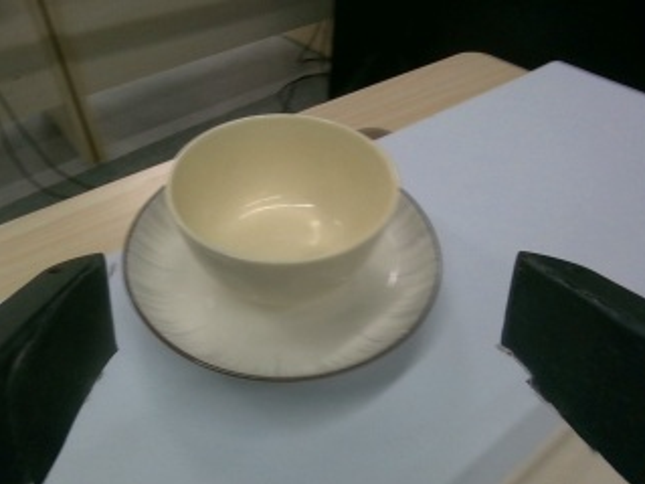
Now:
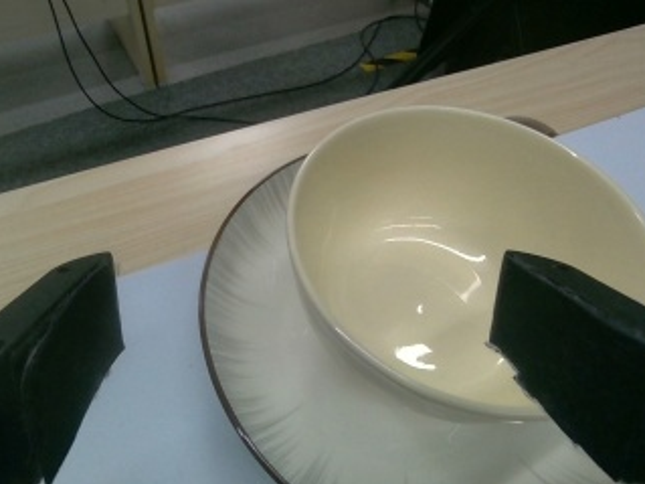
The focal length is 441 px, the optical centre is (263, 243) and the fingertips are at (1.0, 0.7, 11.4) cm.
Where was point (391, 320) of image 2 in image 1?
[266, 246]
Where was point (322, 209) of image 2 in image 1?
[196, 197]
